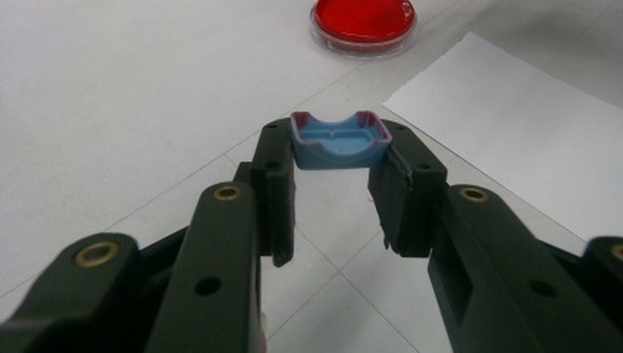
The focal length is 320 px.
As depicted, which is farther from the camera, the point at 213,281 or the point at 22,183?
the point at 22,183

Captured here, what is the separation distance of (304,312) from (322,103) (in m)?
0.13

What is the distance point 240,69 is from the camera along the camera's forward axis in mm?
225

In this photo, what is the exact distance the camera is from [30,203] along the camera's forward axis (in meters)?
0.17

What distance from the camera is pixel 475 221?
6.6cm

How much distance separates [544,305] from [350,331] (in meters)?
0.09

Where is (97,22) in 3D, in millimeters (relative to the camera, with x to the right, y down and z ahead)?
(-176, -127, 261)

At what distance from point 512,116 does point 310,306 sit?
0.17 metres

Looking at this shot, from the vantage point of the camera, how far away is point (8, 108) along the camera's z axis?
0.671 feet

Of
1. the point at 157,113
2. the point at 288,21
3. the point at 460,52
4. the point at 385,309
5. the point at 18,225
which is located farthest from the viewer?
the point at 288,21

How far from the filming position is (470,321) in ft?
0.20

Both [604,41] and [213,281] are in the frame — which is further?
[604,41]

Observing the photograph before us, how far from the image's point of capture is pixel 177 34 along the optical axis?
250 millimetres

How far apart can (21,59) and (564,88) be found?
383mm

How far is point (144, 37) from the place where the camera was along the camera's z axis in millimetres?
249

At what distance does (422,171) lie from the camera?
0.08 metres

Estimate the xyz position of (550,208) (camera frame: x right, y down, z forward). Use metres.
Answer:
(0.121, 0.016, 0.160)

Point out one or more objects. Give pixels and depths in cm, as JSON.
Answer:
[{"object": "red dish", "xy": [363, 18], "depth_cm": 23.8}]
